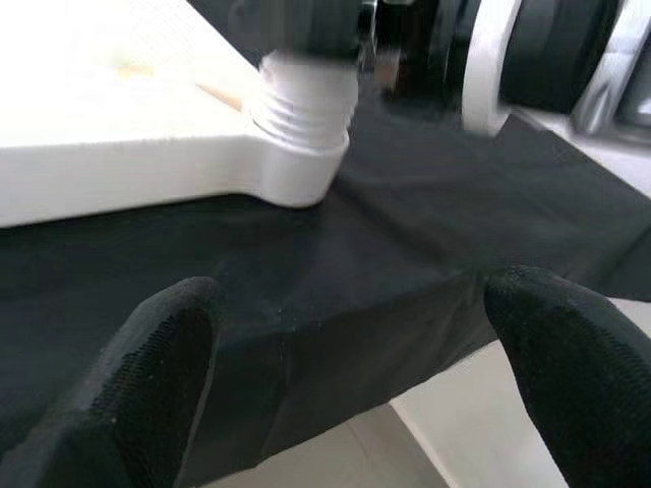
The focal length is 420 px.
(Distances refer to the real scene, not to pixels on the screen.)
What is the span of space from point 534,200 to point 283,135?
0.284 metres

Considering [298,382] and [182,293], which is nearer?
[182,293]

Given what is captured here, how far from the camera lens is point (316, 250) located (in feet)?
0.811

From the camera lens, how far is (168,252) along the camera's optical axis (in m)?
0.206

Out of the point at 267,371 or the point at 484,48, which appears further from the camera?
the point at 267,371

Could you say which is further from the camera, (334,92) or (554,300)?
(334,92)

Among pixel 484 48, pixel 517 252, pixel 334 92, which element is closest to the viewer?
pixel 484 48

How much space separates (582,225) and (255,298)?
0.334 metres

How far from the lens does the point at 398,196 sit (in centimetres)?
32.2

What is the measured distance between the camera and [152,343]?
0.229ft

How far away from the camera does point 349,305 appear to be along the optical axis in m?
0.227

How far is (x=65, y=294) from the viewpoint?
0.568 feet

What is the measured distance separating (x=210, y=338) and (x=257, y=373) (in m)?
0.121

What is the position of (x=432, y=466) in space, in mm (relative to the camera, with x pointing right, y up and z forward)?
(212, -451, 833)

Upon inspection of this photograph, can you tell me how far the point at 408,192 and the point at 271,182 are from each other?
0.451ft

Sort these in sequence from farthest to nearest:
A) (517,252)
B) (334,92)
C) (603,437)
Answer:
(517,252)
(334,92)
(603,437)

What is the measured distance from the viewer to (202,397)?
0.280 ft

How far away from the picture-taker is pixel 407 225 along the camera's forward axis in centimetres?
29.8

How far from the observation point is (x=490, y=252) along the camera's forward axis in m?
0.300

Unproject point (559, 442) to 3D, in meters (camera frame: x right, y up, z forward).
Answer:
(0.041, -0.036, 0.073)

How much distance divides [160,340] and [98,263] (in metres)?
0.139

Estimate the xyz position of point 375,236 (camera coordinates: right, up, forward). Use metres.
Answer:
(0.032, 0.004, 0.278)
